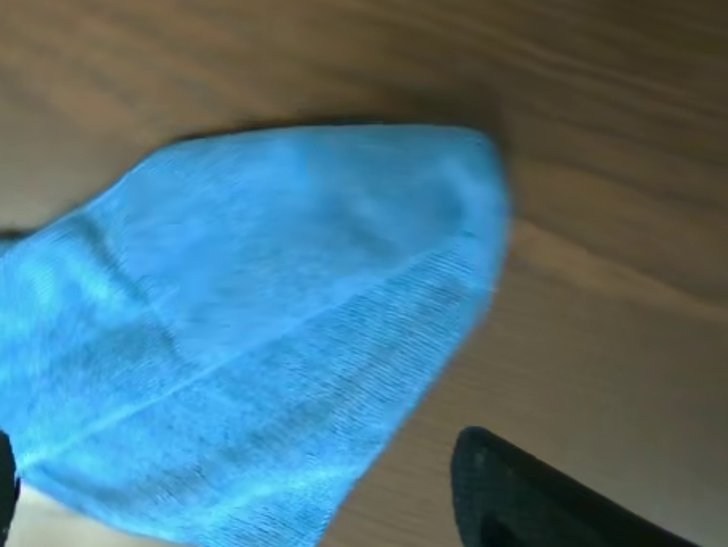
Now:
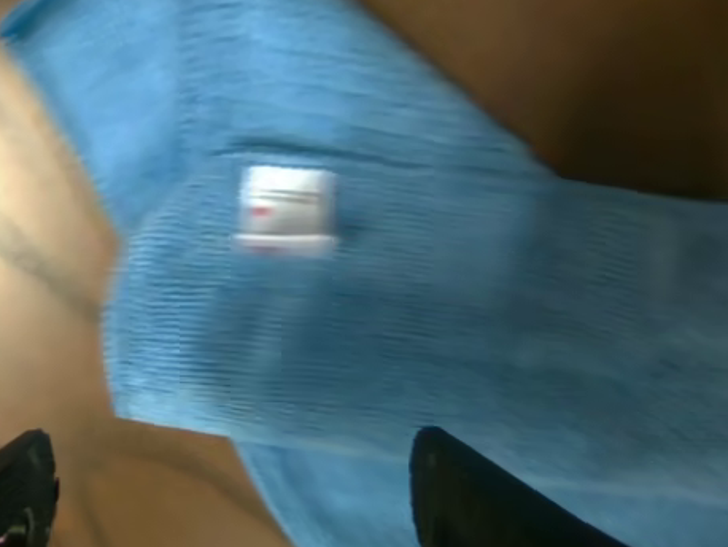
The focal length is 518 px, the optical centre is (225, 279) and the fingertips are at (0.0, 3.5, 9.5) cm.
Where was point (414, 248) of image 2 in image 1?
out of view
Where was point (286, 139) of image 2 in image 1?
out of view
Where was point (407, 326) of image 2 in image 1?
[10, 367]
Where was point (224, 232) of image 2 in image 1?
out of view
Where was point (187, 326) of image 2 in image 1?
out of view
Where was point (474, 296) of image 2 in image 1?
[24, 331]
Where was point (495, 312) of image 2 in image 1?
[34, 337]
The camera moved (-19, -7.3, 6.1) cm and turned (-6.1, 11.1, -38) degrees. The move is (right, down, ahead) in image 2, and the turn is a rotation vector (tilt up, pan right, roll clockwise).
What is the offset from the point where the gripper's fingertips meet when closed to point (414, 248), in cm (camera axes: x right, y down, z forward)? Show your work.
In image 1: out of view, so can't triangulate
Depth by eye ≈ 13.8 cm
Right of the camera = (x - centre x) · depth / focal length = (414 - 225) · 13.8 / 518 = 5.0 cm
Down from the camera = (y - centre y) · depth / focal length = (248 - 279) · 13.8 / 518 = -0.8 cm
Offset = (right, down, depth) - fingertips = (5.0, -0.8, 13.8) - (0.0, 3.5, 9.5) = (5.0, -4.3, 4.3) cm
Would the fingertips close on that exact spot? no
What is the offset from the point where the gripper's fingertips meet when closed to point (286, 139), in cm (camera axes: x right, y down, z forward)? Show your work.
In image 1: out of view, so can't triangulate
Depth by eye ≈ 13.6 cm
Right of the camera = (x - centre x) · depth / focal length = (286 - 225) · 13.6 / 518 = 1.6 cm
Down from the camera = (y - centre y) · depth / focal length = (139 - 279) · 13.6 / 518 = -3.7 cm
Offset = (right, down, depth) - fingertips = (1.6, -3.7, 13.6) - (0.0, 3.5, 9.5) = (1.6, -7.2, 4.1) cm
Would the fingertips close on that exact spot? no
